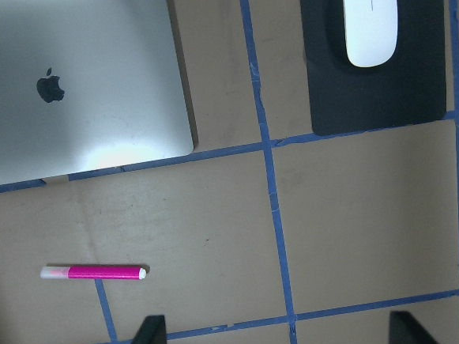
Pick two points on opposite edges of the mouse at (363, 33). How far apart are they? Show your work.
Physical size ≈ 5.8 cm
Edges: (345, 33), (396, 33)
Size in pixels = 396 - 345 = 51 px
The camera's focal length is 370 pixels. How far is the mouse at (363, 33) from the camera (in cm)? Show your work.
Distance from the camera = focal length * physical size / size in pixels = 370 * 5.8 / 51 = 42.1 cm
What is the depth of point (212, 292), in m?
0.495
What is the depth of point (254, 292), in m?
0.495
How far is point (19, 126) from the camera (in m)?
0.436
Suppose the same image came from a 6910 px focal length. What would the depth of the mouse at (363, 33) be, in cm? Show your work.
Distance from the camera = focal length * physical size / size in pixels = 6910 * 5.8 / 51 = 785.8 cm
